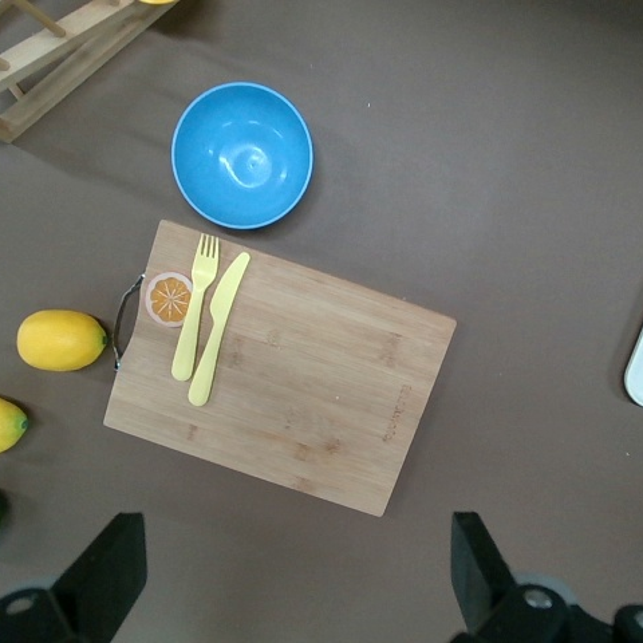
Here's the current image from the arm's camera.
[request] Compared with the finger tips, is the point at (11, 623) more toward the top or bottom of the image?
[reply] The point at (11, 623) is closer to the bottom edge than the finger tips.
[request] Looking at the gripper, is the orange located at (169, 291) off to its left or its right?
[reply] Confirmed: left.
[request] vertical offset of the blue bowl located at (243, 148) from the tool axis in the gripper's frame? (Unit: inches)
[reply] The gripper should go 8 inches up.
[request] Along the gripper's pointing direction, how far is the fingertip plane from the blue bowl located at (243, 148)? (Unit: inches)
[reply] About 15 inches.
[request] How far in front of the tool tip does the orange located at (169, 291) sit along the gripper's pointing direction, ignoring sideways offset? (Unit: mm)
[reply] 389 millimeters from the fingertips.
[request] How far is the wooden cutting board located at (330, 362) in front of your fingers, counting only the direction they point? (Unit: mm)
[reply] 392 millimeters ahead.
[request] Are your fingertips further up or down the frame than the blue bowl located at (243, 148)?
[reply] In the frame, the fingertips appear further down.
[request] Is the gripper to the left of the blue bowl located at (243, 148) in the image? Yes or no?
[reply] no
